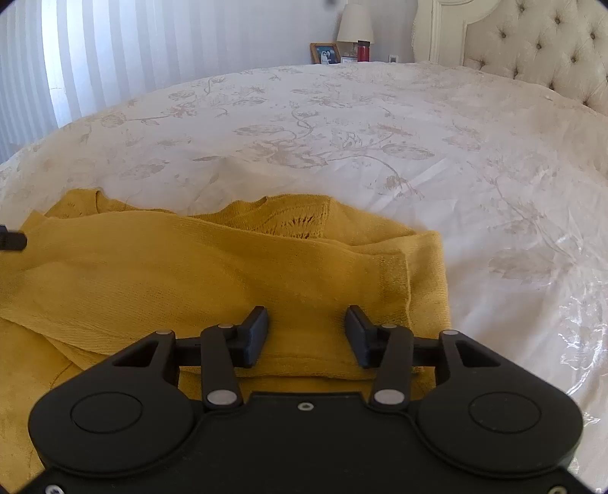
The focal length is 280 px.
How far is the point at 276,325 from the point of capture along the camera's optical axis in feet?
0.47

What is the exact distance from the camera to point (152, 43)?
86.7 cm

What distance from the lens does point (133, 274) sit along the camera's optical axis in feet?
0.48

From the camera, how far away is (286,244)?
0.17 meters

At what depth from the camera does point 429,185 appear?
0.24 metres

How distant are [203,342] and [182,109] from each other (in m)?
0.53

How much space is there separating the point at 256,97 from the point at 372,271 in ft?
1.51

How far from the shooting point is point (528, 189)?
0.26 meters

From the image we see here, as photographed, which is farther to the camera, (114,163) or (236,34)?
(236,34)

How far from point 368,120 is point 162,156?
283 millimetres

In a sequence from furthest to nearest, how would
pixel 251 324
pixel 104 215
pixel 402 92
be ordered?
1. pixel 402 92
2. pixel 104 215
3. pixel 251 324

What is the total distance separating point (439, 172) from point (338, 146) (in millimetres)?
113

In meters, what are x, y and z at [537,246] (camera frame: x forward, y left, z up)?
(0.181, -0.192, 0.003)

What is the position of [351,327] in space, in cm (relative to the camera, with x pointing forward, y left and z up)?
(12.7, -2.0, -3.5)

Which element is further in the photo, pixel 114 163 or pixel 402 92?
pixel 402 92

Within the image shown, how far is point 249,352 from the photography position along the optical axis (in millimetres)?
99

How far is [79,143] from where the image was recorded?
14.65 inches

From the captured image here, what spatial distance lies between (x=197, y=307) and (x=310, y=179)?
152mm

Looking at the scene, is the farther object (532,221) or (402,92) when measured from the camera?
(402,92)

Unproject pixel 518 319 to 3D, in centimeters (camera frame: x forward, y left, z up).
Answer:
(13.4, -12.7, -4.1)

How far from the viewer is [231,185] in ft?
0.76

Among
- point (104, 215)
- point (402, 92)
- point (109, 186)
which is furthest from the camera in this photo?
point (402, 92)

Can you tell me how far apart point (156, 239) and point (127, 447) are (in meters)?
0.15
